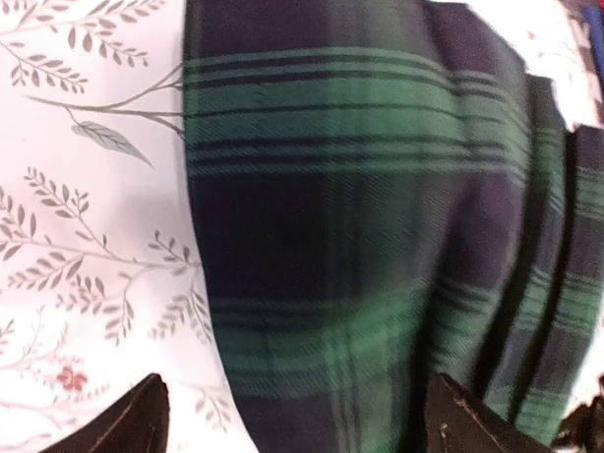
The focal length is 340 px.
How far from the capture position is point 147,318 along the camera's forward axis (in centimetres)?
13.2

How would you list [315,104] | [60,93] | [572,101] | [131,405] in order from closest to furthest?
[131,405] < [315,104] < [60,93] < [572,101]

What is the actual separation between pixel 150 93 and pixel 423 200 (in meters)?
0.12

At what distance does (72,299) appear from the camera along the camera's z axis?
0.12 m

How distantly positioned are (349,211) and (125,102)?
4.23 inches

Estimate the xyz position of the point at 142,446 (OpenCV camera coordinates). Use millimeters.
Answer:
(-45, 63, 74)

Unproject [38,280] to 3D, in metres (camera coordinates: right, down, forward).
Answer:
(-0.114, 0.024, 0.114)

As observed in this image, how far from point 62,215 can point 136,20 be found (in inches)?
3.80

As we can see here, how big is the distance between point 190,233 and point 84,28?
0.11 metres

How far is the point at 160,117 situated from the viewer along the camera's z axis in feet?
0.43

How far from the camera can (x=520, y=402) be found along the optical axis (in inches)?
6.91

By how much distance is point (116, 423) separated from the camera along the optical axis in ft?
0.20

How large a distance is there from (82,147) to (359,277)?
124 millimetres

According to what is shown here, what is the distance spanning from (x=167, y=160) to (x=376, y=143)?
8.9 cm

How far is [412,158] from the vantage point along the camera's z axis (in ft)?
0.32

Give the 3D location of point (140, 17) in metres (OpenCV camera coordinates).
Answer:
(-0.076, -0.100, 0.125)

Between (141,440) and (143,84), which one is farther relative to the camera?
(143,84)

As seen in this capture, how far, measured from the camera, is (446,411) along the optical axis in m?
0.08

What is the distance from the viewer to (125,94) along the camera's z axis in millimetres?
126

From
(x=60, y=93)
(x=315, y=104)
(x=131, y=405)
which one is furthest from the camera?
(x=60, y=93)

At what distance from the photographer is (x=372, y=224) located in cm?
10.0

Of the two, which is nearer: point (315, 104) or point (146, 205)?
point (315, 104)

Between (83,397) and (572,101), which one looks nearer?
(83,397)
